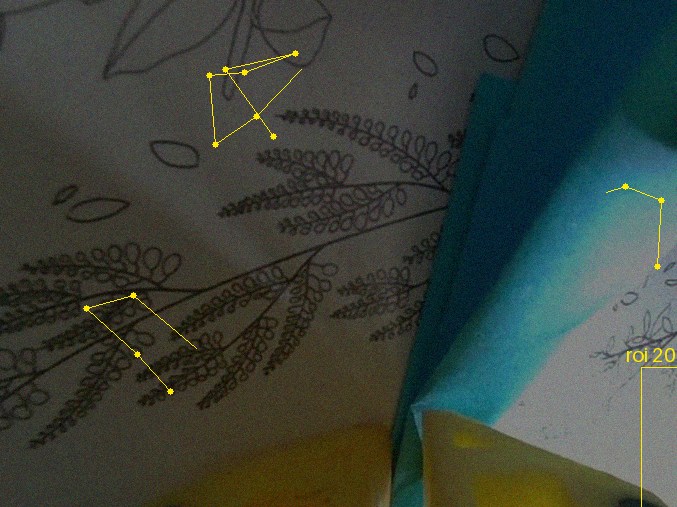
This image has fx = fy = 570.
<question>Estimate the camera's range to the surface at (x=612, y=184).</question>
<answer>3 inches</answer>
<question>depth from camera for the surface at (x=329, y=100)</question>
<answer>3 inches</answer>
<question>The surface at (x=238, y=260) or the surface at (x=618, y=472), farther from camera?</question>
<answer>the surface at (x=618, y=472)</answer>
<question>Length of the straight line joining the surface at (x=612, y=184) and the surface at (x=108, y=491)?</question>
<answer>3 inches</answer>
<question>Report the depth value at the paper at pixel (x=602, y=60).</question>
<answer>3 inches</answer>
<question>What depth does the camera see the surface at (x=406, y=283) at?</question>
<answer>3 inches</answer>
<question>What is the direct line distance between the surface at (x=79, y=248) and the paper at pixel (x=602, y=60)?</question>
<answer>3 inches</answer>
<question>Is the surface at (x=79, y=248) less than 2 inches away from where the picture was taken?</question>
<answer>nope</answer>
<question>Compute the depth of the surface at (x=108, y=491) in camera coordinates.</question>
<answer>3 inches</answer>
